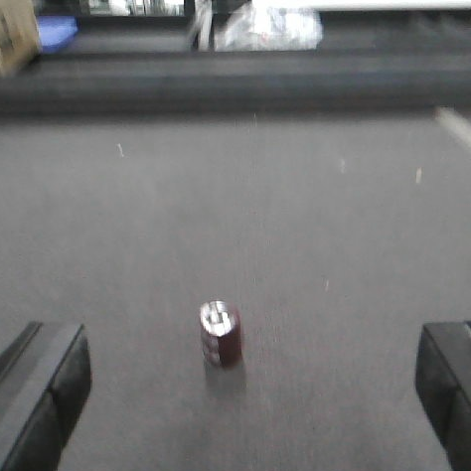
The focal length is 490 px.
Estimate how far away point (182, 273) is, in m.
0.466
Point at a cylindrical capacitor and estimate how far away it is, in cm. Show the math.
Position in the image: (220, 317)
Edges: (218, 301), (223, 366)
Apparent span = √((223 - 218)² + (366 - 301)²) = 65 px
Actual span ≈ 4.9 cm
Depth = focal length × actual span / apparent span = 490 × 4.9 / 65 = 36.9 cm
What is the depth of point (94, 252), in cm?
49.2
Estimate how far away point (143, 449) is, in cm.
32.0
